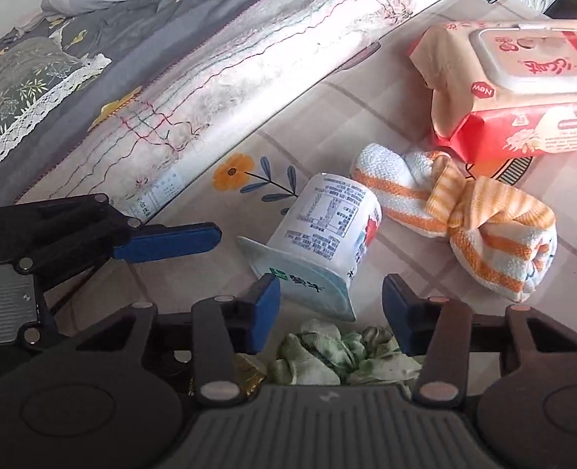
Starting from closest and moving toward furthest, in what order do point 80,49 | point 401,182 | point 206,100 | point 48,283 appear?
1. point 48,283
2. point 401,182
3. point 206,100
4. point 80,49

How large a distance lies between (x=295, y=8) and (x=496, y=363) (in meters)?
0.334

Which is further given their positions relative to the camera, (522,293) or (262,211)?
(262,211)

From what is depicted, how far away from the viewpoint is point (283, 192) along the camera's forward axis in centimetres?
26.9

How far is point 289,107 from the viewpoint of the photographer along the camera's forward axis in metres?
0.303

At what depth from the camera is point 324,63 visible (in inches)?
11.91

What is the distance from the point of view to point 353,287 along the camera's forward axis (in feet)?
0.729

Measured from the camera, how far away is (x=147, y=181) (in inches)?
10.30

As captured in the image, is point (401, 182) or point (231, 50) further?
point (231, 50)

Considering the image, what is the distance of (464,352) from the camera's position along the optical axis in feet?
0.219

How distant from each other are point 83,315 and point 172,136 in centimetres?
16.4

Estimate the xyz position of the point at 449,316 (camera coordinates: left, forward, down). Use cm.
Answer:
(-3.9, 8.4, 2.1)

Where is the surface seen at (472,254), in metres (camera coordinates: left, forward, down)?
(-0.097, 0.180, 0.012)

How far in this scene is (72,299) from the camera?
0.284 meters

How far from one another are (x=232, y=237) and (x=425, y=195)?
13.5 centimetres

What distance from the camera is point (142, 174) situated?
256 millimetres

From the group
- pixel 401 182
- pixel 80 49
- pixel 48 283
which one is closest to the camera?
pixel 48 283

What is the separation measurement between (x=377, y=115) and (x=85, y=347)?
0.262 metres

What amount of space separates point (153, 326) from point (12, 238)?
0.425ft

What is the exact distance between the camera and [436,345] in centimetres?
7.2

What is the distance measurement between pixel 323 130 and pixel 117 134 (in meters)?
0.162

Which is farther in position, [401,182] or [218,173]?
[218,173]

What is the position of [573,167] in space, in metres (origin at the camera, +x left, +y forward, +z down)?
(-0.201, 0.205, -0.043)
